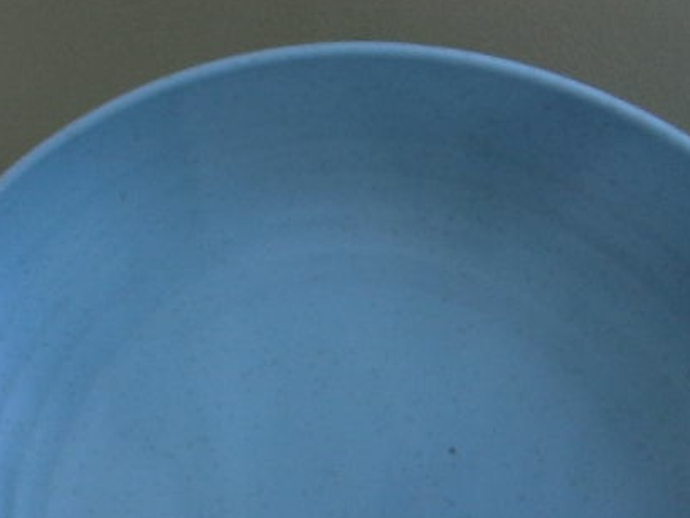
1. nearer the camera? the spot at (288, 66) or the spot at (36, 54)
the spot at (288, 66)
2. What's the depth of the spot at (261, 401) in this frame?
~176 millimeters
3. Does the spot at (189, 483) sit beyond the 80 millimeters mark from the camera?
yes
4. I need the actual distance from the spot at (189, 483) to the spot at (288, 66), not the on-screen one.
~97 millimeters
